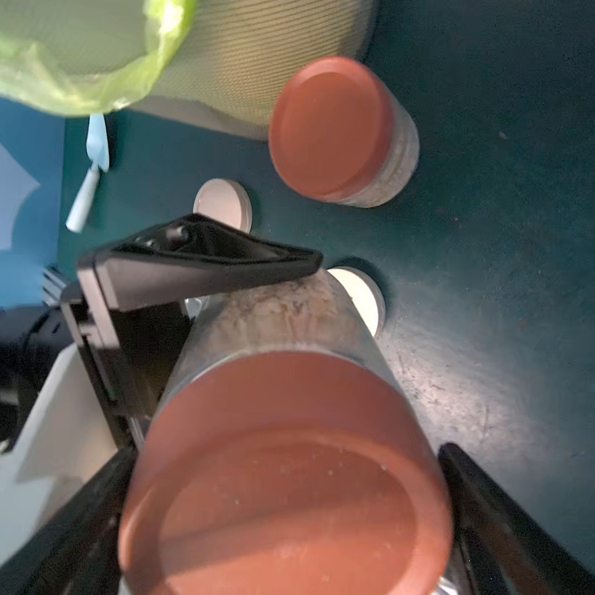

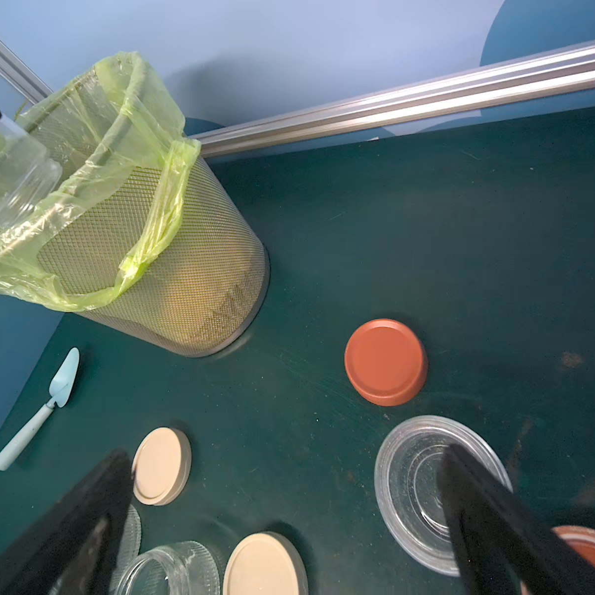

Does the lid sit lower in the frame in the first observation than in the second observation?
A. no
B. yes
A.
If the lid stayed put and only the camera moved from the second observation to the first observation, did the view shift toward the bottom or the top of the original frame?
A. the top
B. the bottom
B.
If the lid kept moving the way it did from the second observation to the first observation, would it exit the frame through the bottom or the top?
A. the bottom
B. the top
B.
